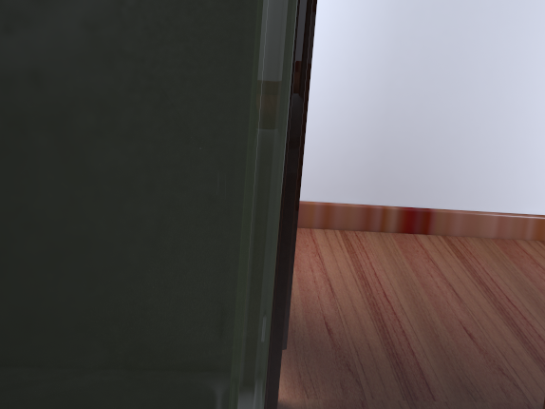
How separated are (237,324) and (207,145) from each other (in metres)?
0.23

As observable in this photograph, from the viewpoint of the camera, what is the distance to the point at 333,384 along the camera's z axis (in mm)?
2182

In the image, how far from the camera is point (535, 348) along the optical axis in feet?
8.09

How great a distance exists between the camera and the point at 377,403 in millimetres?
2099

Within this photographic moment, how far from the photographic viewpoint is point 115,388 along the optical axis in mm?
1058

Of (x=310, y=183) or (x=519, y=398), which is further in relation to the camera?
(x=310, y=183)

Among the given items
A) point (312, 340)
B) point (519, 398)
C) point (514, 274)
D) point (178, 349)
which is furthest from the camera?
point (514, 274)

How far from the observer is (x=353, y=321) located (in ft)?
8.44

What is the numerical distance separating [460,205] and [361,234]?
1.45 ft

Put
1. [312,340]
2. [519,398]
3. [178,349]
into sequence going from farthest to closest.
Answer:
[312,340], [519,398], [178,349]

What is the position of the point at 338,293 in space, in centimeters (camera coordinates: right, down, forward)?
(22, 29, 279)

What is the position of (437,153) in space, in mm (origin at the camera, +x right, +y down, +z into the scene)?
(675, -208, 3406)

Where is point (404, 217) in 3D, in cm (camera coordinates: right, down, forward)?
(54, 5, 345)

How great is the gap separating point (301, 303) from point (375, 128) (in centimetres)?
97

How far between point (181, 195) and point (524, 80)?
265 cm

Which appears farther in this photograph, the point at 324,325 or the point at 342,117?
the point at 342,117

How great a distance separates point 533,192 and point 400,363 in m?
1.46

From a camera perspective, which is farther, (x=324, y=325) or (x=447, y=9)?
(x=447, y=9)

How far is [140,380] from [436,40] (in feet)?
8.25

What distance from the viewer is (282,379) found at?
7.21ft

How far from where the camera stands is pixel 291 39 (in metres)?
0.95

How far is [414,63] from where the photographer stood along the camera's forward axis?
130 inches

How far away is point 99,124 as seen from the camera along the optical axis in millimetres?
967
